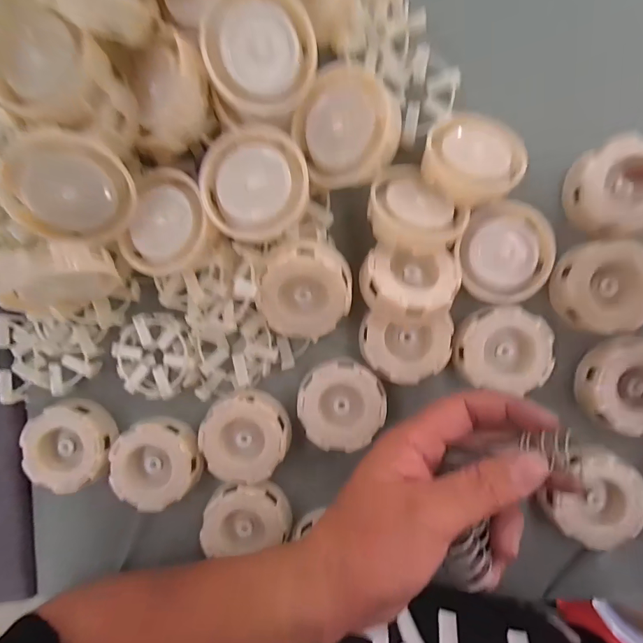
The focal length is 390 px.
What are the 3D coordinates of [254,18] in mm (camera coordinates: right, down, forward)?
(-36, -165, 217)

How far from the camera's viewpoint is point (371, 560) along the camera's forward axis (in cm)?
17.5

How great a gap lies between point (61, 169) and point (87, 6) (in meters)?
0.08

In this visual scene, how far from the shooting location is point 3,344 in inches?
10.93

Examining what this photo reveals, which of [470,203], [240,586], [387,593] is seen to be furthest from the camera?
[470,203]

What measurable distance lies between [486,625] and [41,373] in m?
0.34

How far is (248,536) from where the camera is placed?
0.919ft

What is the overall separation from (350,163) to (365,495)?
0.606 feet

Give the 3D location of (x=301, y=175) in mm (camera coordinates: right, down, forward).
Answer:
(-11, -85, 229)

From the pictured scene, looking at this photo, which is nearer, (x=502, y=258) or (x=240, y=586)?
(x=240, y=586)

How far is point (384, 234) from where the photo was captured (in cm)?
25.2

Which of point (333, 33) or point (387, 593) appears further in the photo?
point (333, 33)

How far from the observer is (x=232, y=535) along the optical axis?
0.918ft

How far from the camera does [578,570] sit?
0.28 m

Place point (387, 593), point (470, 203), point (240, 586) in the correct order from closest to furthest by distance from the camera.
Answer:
point (387, 593) → point (240, 586) → point (470, 203)

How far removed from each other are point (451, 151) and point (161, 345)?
0.23m

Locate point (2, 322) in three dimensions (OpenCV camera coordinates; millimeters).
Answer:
(-221, 1, 273)

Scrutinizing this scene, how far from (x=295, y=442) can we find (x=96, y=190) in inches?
8.11

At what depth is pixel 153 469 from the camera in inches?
11.04

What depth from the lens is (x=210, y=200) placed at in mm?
239

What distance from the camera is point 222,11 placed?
0.21 m

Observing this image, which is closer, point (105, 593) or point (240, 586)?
point (240, 586)

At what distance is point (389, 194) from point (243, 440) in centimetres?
19.4
